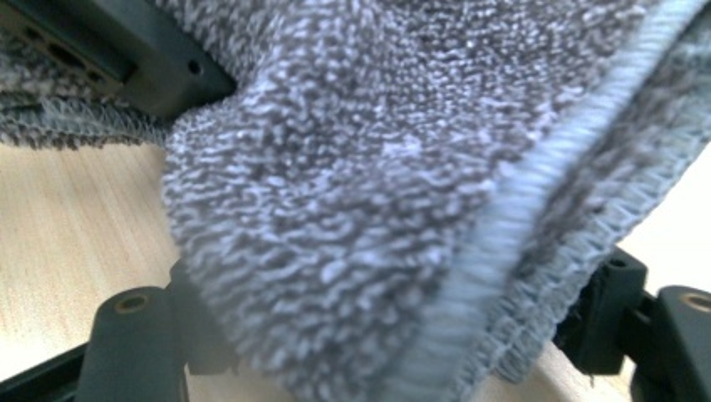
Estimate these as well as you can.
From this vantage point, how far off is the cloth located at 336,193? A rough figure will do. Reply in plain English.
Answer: From the viewpoint of this photo, the cloth located at 336,193 is 53 millimeters away.
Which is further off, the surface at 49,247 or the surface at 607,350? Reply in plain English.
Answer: From the camera's viewpoint, the farther of the surface at 49,247 and the surface at 607,350 is the surface at 49,247.
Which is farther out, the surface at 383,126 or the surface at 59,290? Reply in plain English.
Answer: Out of the surface at 383,126 and the surface at 59,290, the one further from the camera is the surface at 59,290.
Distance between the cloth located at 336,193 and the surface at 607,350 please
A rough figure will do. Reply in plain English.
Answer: Measured in 3D, the distance from the cloth located at 336,193 to the surface at 607,350 is 83 millimeters.
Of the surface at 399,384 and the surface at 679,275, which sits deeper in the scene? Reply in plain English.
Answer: Given the surface at 399,384 and the surface at 679,275, the farther one from the lens is the surface at 679,275.
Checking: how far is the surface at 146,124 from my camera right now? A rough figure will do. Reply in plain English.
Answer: The z-distance from the camera to the surface at 146,124 is 82 millimeters.
